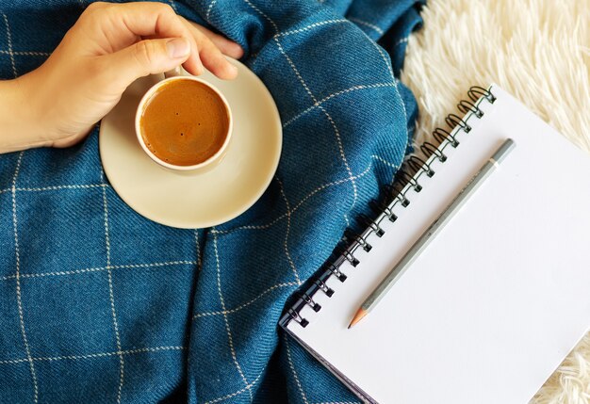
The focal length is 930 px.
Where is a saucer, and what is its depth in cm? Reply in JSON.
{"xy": [195, 187], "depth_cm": 61.9}
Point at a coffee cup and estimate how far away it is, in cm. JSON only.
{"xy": [184, 123], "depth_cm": 60.2}
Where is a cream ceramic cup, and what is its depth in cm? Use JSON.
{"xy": [172, 166], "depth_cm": 58.4}
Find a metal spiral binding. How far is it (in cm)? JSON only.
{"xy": [398, 195], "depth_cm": 62.5}
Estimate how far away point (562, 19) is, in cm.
65.7
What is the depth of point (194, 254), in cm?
63.3
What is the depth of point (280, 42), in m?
0.629
